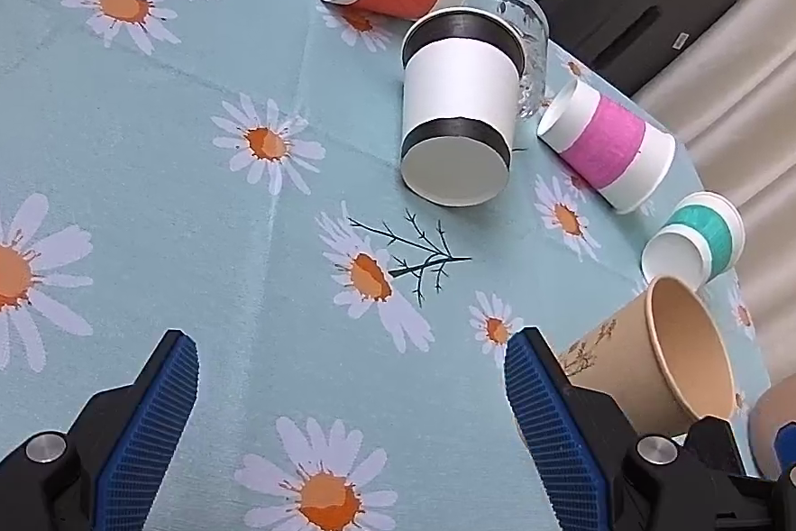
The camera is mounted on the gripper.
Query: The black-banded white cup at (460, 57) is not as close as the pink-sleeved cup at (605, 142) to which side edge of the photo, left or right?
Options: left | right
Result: right
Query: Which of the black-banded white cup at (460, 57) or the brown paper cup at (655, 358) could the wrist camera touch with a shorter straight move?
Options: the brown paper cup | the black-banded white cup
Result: the brown paper cup
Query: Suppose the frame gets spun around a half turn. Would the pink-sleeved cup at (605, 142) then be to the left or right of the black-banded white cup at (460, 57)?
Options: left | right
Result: left
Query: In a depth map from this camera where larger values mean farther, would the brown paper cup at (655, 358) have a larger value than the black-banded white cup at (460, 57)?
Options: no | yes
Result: no
